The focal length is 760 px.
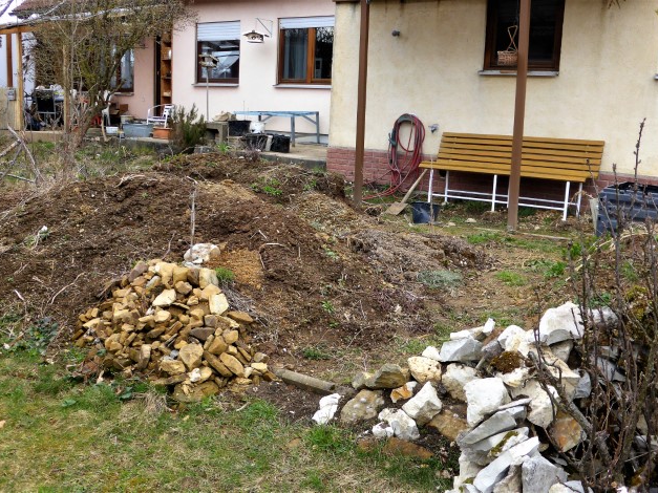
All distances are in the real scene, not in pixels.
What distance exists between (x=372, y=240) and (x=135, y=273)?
101 inches

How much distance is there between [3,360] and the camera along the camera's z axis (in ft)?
17.2

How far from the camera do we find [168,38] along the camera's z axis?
1852 centimetres

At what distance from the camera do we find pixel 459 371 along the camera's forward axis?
13.5 feet

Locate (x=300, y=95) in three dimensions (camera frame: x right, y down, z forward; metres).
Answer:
(-0.61, -3.26, 16.35)

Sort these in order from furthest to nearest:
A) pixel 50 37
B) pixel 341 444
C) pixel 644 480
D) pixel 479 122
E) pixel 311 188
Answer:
pixel 50 37, pixel 479 122, pixel 311 188, pixel 341 444, pixel 644 480

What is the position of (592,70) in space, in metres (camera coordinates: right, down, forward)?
(3.63, -2.42, 10.50)

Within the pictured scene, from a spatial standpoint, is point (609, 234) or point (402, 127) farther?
point (402, 127)

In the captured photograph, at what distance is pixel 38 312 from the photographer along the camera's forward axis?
18.9ft

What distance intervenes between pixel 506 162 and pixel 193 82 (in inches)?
379

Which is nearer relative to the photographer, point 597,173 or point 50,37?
point 597,173

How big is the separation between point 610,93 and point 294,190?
4624 mm

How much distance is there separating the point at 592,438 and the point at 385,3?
10.2 m

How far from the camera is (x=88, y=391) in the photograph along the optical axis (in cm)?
474

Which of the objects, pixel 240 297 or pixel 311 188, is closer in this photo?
pixel 240 297

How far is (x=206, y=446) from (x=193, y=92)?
15.0 meters

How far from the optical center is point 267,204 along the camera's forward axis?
7.27m

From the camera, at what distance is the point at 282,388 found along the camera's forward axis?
15.6 feet

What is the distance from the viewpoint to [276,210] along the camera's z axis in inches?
276

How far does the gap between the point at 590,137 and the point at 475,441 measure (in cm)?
805

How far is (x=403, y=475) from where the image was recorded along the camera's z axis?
3.78 meters

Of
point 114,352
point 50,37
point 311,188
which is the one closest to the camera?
point 114,352

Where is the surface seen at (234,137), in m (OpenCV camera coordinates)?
(-1.96, -2.25, 15.67)
